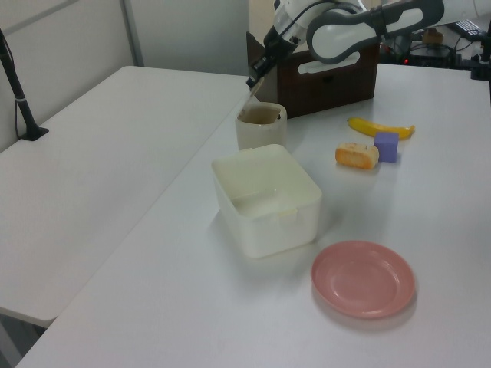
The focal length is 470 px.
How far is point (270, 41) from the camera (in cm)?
107.9
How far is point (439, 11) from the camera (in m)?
0.841
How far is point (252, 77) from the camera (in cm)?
117.9
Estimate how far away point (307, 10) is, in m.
0.989
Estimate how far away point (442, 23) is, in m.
0.873
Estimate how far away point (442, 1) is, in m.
0.839
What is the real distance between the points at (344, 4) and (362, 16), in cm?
10.6
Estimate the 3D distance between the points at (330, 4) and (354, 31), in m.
0.122
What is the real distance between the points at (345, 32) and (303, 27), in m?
0.147
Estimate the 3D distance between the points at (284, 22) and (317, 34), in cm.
13.5
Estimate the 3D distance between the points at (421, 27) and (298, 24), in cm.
26.8
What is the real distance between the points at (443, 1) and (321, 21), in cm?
22.1
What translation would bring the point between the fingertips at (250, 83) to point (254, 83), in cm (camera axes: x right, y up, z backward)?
1.0, -0.2, 1.7
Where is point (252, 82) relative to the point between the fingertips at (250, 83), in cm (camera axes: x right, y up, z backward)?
0.4, -0.1, 2.3
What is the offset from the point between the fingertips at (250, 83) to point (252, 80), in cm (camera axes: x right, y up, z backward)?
0.4, 0.2, 2.5
